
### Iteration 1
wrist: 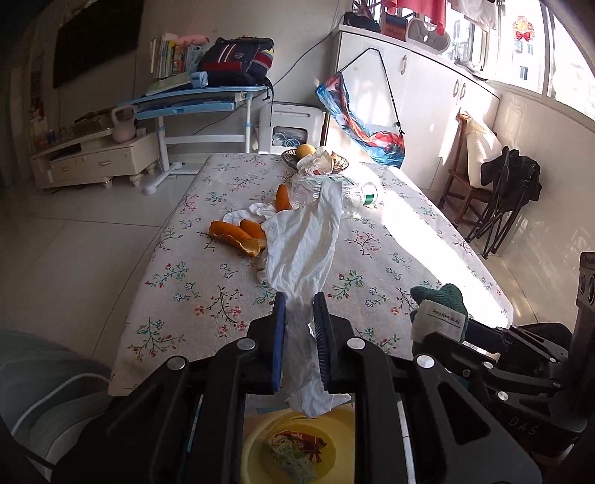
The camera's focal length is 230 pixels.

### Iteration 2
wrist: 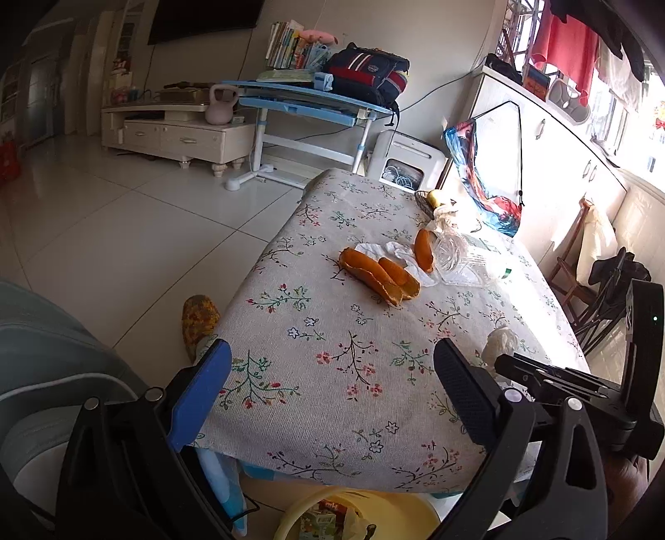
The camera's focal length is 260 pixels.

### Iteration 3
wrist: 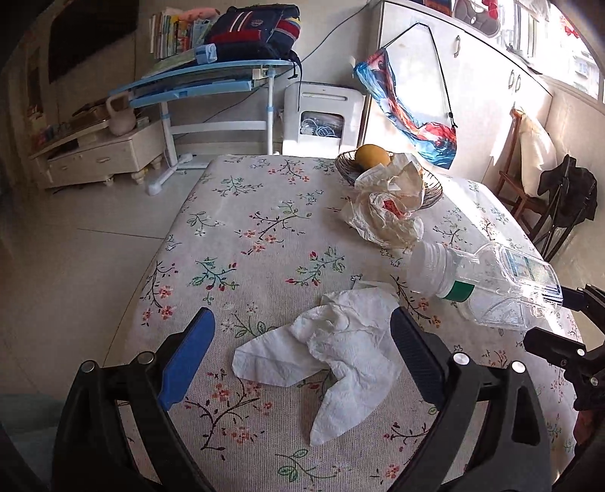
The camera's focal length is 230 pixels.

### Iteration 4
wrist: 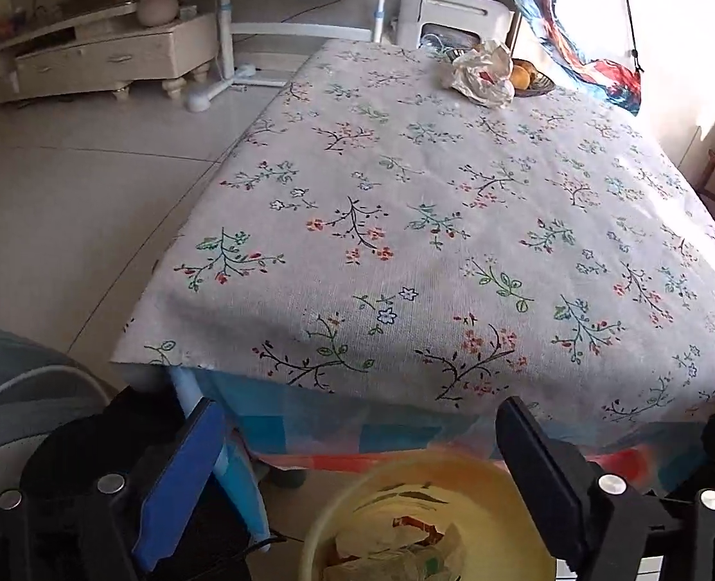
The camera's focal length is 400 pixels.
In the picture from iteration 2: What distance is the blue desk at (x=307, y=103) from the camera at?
Around 95.4 centimeters.
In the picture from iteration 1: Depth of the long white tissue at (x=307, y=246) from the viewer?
The depth is 13.3 centimeters.
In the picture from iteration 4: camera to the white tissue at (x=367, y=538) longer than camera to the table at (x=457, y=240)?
Yes
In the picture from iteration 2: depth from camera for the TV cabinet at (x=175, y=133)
Its depth is about 121.3 centimeters.
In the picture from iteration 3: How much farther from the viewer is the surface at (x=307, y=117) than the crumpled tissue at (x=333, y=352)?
84.3 centimeters, approximately.
